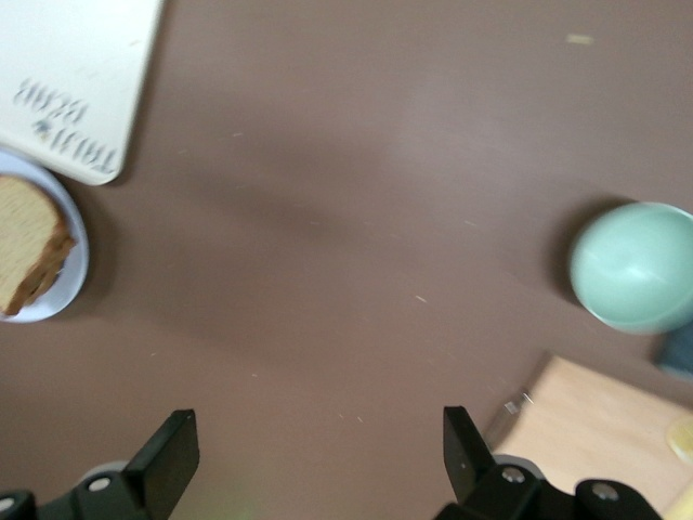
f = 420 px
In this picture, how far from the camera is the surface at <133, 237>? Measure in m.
0.537
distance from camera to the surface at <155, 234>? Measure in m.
0.532
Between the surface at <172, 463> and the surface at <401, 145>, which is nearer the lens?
surface at <172, 463>
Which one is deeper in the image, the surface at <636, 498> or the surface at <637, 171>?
surface at <637, 171>
